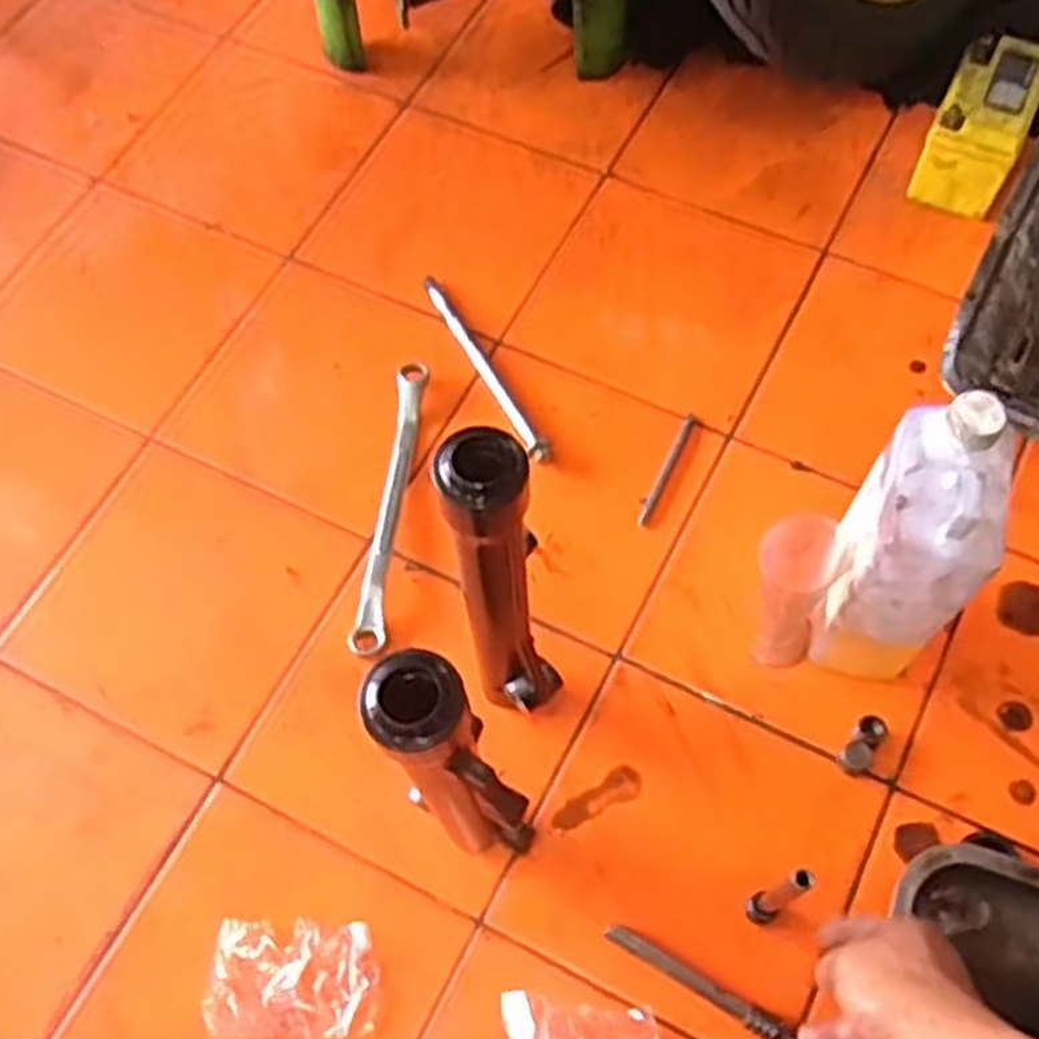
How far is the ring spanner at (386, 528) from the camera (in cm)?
76.8
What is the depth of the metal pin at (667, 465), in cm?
77.6
